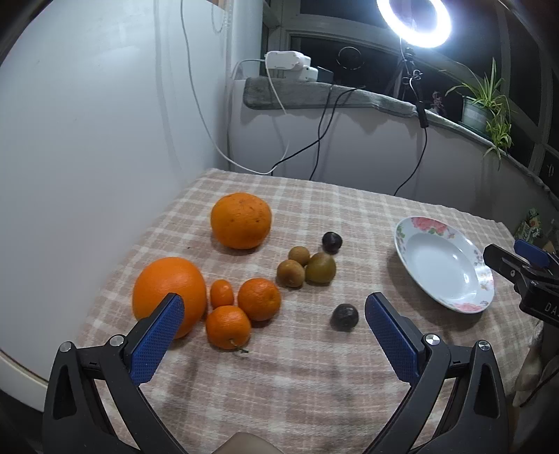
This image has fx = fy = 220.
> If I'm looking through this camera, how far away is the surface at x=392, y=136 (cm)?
~44.5 centimetres.
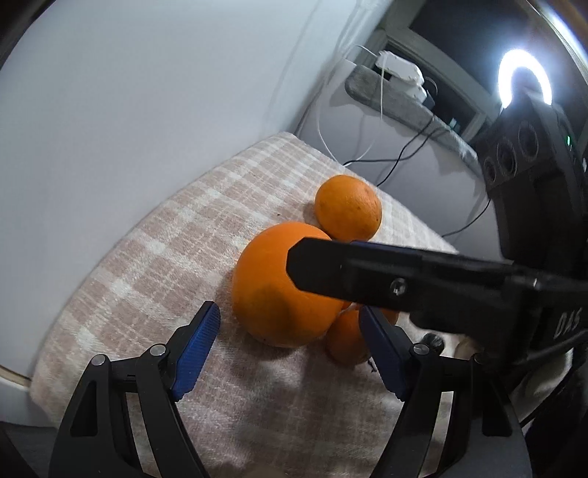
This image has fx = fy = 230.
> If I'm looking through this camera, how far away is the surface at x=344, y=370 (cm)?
~13.0 centimetres.
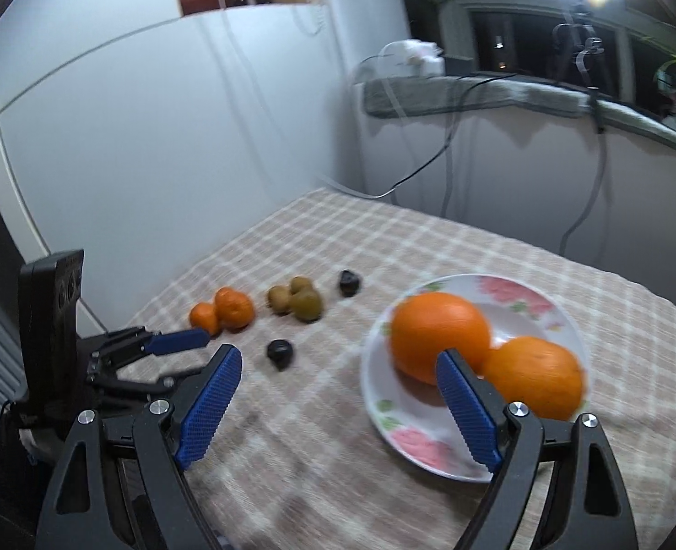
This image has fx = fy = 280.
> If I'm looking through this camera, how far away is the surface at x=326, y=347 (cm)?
~24.7 centimetres.
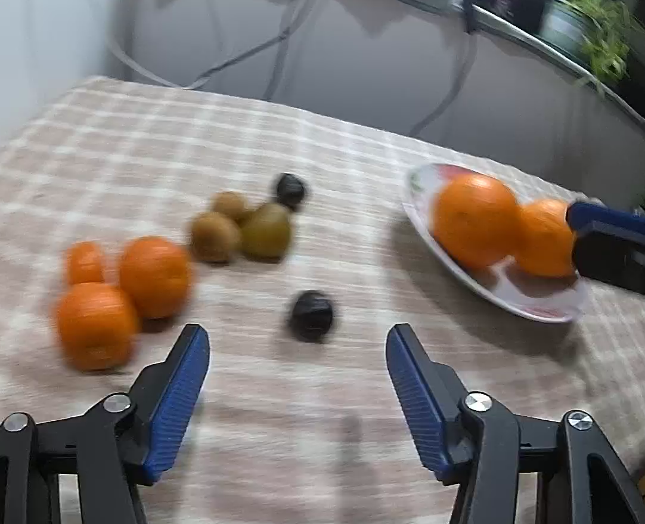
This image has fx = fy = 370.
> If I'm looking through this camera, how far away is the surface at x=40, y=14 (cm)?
~20.0 centimetres.
